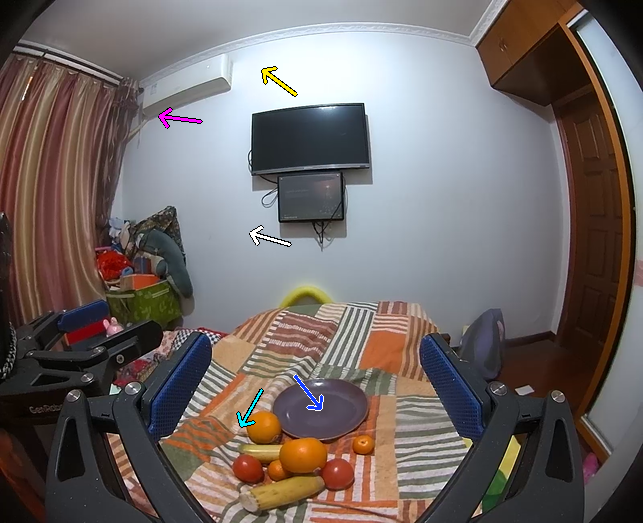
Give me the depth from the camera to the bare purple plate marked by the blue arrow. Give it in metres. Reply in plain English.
0.45 meters.
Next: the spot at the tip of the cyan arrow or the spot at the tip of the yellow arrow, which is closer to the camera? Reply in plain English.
The nearer one is the spot at the tip of the cyan arrow.
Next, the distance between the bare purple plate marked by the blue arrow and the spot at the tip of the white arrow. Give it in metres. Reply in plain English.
1.30 meters or so.
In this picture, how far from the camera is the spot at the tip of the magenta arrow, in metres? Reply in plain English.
Looks like 1.54 meters.
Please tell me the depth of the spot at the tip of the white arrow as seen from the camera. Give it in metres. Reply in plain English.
It's 1.58 meters away.
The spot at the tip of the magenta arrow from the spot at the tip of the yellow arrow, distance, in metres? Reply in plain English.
Somewhere around 0.96 meters.
